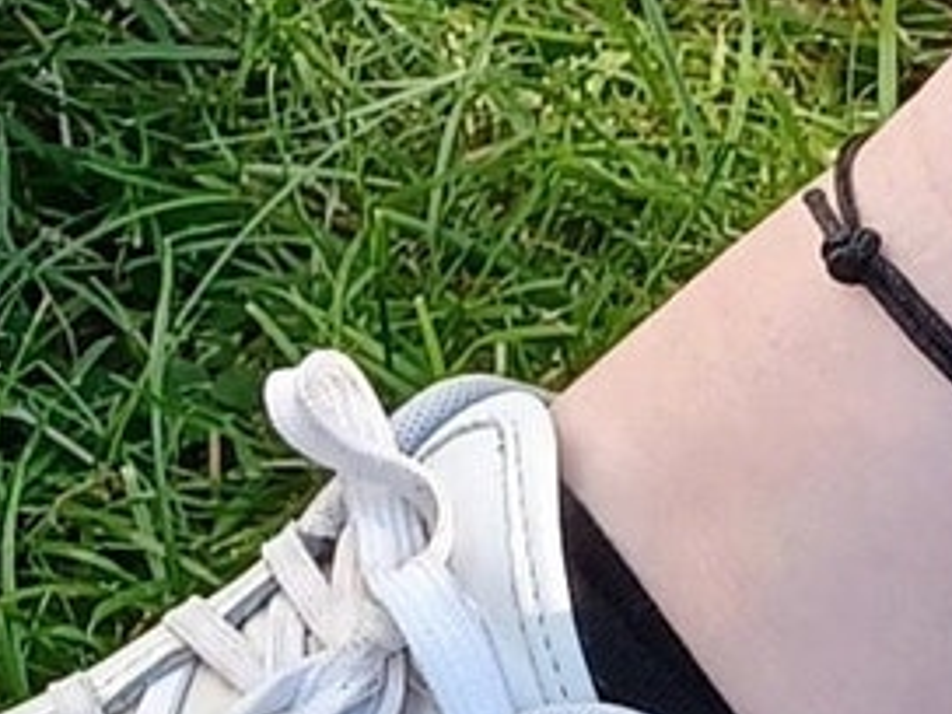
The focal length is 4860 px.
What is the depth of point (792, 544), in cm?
58.7
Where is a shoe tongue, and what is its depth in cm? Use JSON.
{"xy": [512, 540], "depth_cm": 60.3}
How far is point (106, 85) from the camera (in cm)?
79.6
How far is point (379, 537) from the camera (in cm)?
61.2
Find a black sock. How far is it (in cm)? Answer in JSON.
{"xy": [645, 645], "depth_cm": 60.0}
